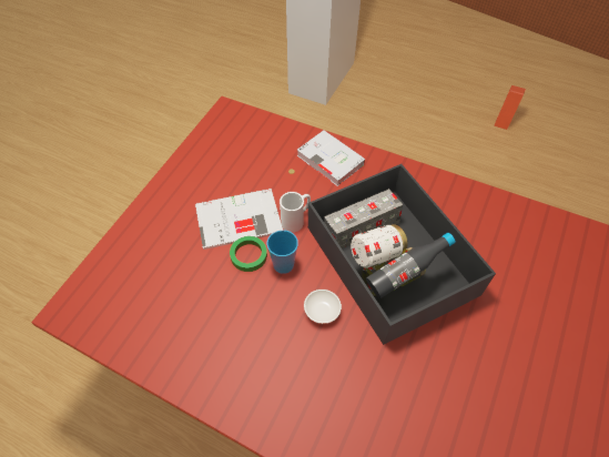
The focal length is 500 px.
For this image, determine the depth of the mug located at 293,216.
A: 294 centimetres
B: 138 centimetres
B: 138 centimetres
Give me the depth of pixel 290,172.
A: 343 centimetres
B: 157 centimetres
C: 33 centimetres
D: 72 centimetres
B: 157 centimetres
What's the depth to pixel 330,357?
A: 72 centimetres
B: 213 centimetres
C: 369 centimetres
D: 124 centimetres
D: 124 centimetres
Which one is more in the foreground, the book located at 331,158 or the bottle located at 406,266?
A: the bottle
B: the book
A: the bottle
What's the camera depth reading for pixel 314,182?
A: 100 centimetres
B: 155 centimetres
B: 155 centimetres
